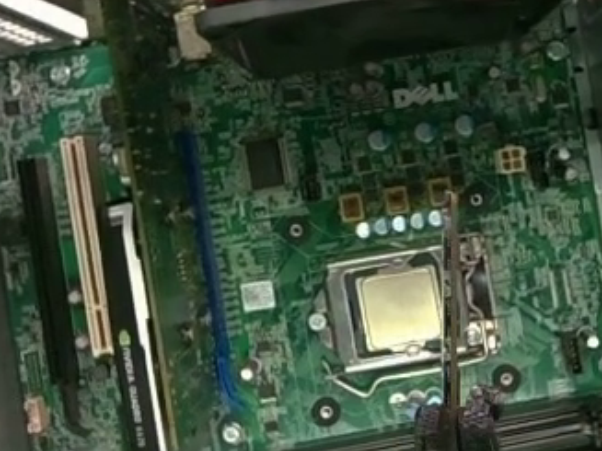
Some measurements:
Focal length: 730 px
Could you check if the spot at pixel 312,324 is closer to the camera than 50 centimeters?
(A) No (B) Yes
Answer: B
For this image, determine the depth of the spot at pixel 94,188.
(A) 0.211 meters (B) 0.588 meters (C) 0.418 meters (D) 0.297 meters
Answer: D
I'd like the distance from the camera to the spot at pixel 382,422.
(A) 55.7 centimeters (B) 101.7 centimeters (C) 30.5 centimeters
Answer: C
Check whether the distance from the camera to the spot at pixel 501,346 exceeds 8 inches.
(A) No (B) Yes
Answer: B
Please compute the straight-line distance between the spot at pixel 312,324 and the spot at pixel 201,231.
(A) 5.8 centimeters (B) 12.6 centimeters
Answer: A
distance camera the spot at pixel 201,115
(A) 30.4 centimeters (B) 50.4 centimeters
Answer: A
